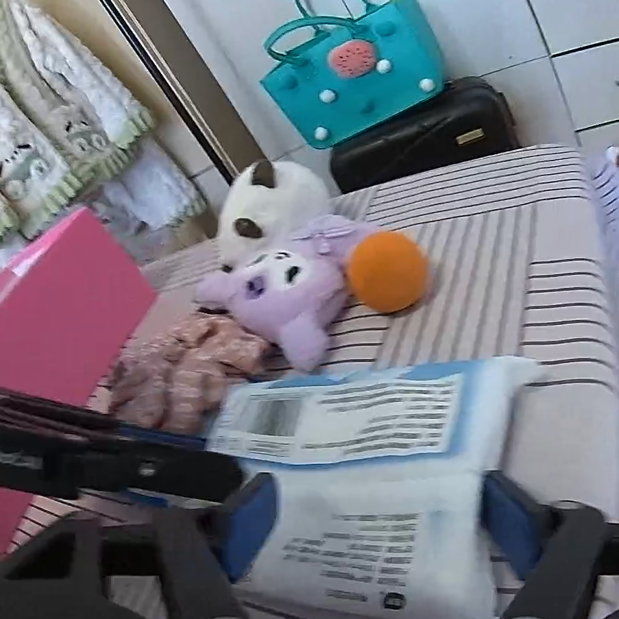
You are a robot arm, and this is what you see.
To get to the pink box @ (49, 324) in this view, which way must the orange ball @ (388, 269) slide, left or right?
left
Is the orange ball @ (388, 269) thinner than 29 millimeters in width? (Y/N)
N
